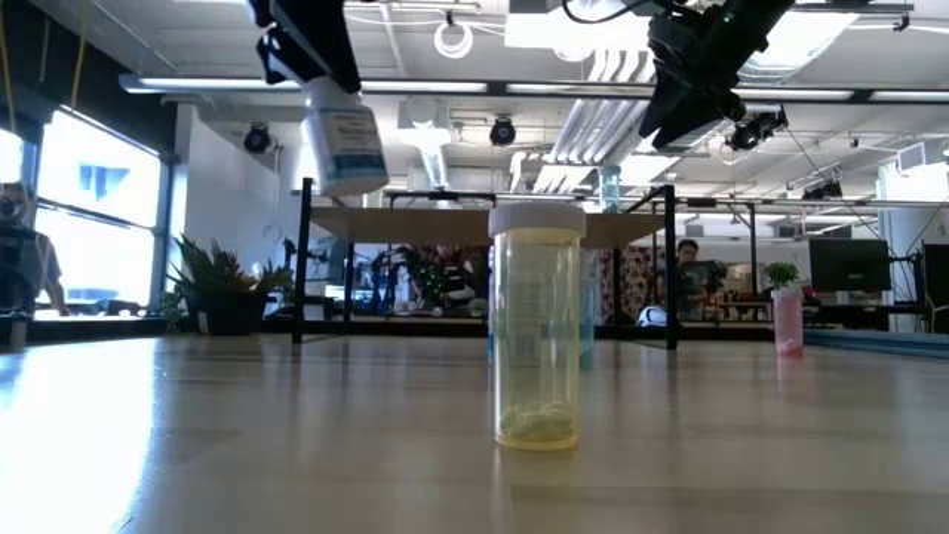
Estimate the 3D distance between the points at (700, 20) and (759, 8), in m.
0.055
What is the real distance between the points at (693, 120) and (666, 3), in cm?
12.9
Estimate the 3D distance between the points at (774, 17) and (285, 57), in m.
0.470
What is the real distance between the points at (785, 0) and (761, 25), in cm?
3.1
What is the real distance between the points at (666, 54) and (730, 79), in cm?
9.5
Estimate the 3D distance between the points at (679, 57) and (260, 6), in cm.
39.5
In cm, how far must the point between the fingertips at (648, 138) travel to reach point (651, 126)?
2.6
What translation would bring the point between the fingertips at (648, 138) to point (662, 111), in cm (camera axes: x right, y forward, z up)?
0.2, -3.6, 2.0
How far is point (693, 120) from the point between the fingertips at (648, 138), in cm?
5.1
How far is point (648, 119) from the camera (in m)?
0.540
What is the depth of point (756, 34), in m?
0.489
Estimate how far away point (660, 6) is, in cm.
53.1
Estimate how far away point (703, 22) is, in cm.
51.3
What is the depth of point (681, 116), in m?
0.561
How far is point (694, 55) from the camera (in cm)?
45.7
